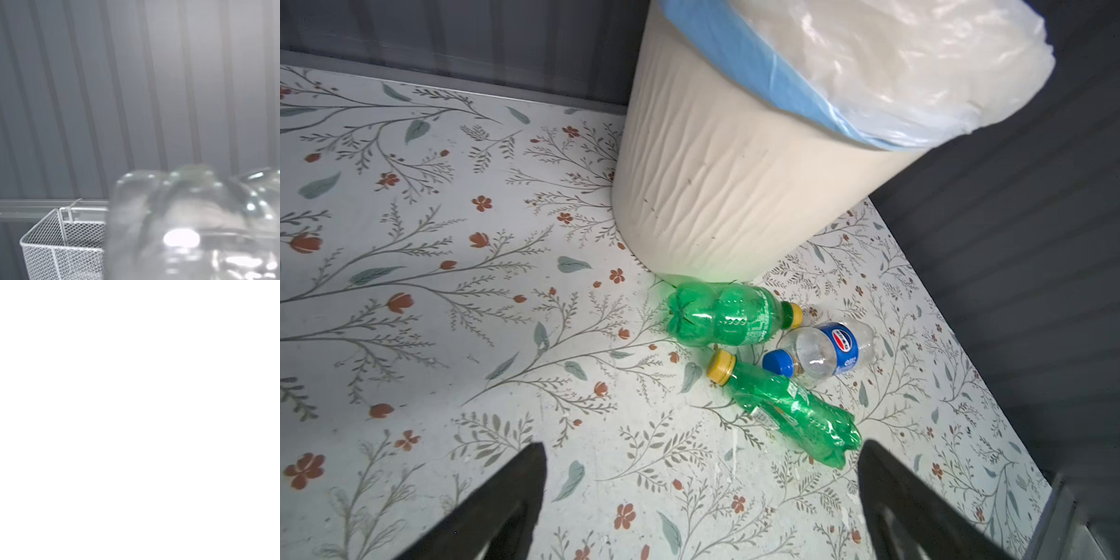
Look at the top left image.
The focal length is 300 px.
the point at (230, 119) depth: 0.424 m
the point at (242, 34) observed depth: 0.398 m
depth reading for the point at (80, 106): 0.530 m
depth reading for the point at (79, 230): 0.543 m
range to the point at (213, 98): 0.431 m
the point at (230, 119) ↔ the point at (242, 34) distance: 0.106 m
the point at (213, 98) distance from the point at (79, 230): 0.304 m
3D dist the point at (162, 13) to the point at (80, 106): 0.188 m
